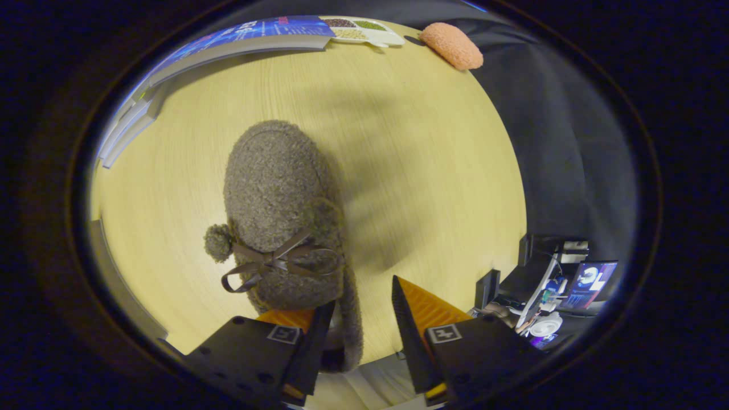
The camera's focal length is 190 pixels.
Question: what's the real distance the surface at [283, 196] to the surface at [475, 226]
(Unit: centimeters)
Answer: 25.8 centimeters

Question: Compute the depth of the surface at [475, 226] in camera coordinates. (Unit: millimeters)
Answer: 247 millimeters

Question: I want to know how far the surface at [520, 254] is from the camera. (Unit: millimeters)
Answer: 317 millimeters

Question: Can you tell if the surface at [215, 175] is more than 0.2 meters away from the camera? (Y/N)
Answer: N

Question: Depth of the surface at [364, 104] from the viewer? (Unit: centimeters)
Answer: 18.4 centimeters

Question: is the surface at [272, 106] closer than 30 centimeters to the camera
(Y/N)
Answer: Y

